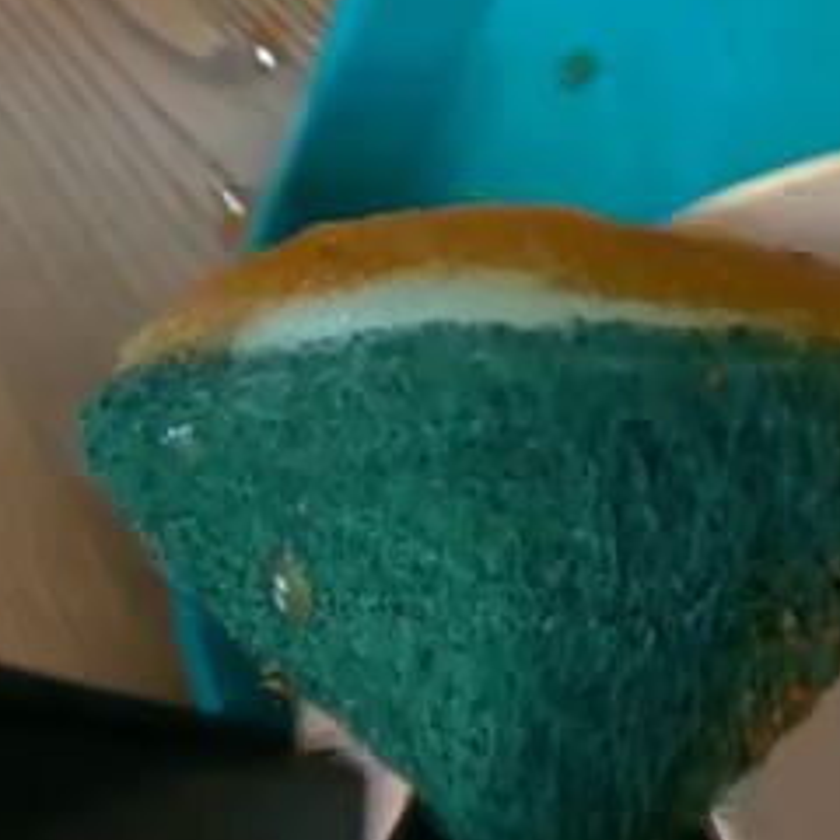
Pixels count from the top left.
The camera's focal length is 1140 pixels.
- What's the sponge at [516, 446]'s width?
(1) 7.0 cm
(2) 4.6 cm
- 2
